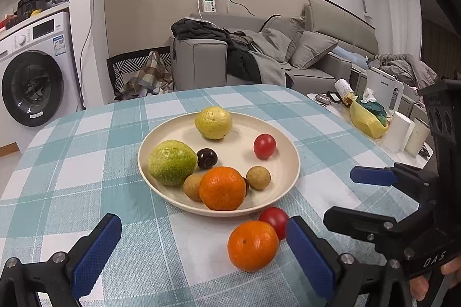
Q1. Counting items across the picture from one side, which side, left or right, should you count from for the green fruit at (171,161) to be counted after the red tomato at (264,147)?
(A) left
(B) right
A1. B

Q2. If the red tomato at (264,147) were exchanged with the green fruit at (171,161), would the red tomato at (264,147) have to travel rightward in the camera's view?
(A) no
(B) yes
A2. A

